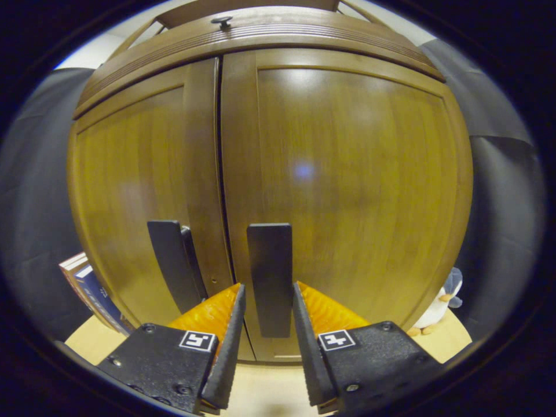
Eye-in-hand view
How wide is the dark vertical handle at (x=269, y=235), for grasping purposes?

3.1 centimetres

